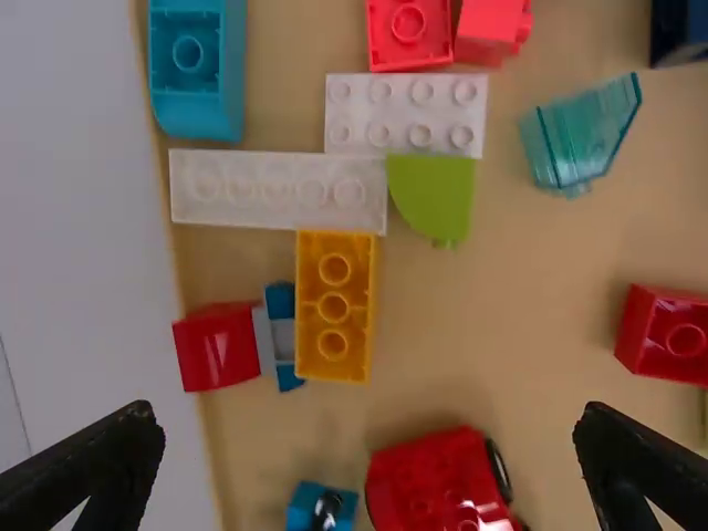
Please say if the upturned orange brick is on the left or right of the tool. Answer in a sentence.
To center on the upturned orange brick, the arm must translate left.
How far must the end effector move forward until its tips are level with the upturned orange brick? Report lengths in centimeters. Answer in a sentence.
The remaining forward travel before the fingers are even with the upturned orange brick is 8.9 centimetres.
